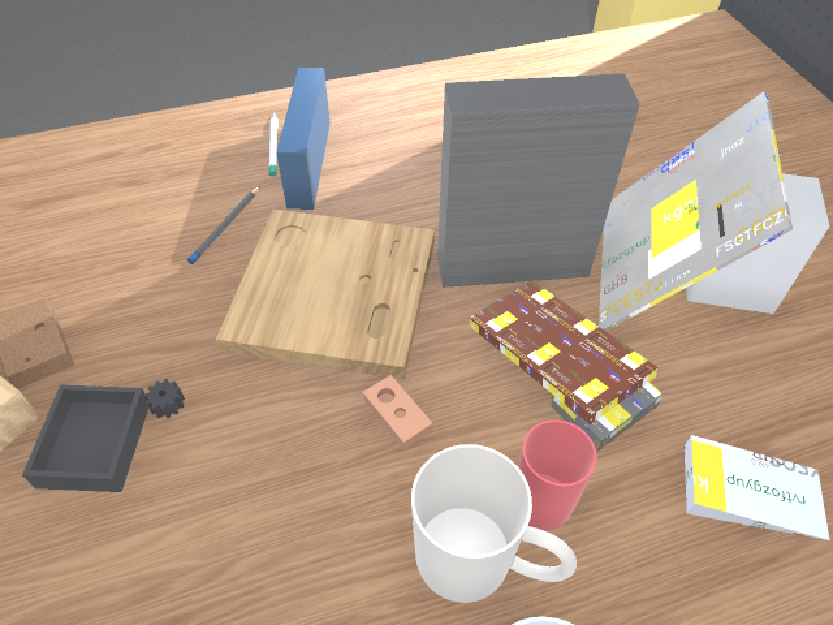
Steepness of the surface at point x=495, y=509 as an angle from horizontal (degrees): 88 degrees
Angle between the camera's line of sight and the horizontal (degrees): 51 degrees
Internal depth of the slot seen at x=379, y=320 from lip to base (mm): 7mm
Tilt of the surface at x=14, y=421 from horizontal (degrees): 90 degrees
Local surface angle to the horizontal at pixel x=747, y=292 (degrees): 90 degrees
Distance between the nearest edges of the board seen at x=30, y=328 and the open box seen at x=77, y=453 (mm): 35mm
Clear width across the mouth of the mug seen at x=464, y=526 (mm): 74mm
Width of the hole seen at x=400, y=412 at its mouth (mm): 10mm
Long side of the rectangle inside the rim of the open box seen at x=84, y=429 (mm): 74mm
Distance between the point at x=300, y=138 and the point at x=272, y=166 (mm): 90mm
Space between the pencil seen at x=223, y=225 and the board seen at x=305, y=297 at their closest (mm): 40mm
